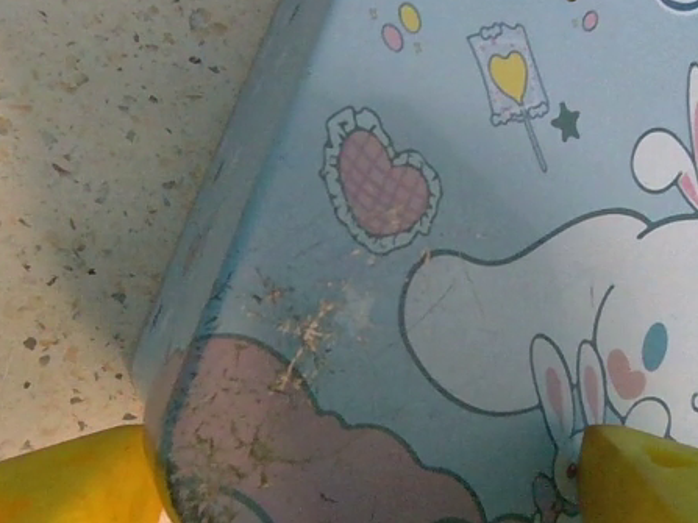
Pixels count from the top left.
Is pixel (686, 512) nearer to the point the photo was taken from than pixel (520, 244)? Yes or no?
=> Yes
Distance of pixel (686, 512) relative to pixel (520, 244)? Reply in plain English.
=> approx 4.1 cm
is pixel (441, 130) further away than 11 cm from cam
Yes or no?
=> No
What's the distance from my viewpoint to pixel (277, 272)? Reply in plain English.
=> About 7.7 cm from the camera.
